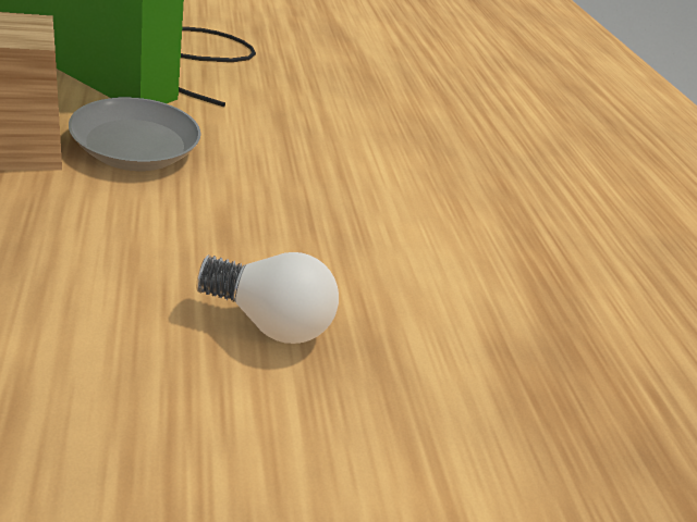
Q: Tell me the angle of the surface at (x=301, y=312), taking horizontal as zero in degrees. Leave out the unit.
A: 65
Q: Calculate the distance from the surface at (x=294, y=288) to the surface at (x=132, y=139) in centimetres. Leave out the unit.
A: 17.1
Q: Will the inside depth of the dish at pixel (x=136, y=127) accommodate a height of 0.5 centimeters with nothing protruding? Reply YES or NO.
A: YES
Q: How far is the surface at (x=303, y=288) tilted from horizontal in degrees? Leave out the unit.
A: 36
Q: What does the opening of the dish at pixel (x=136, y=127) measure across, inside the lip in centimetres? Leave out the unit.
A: 6.6
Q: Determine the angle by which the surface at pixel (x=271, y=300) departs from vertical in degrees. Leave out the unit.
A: 29
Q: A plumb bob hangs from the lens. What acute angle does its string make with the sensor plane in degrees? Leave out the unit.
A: 38
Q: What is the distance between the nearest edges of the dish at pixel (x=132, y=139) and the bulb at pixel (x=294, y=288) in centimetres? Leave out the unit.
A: 9.0
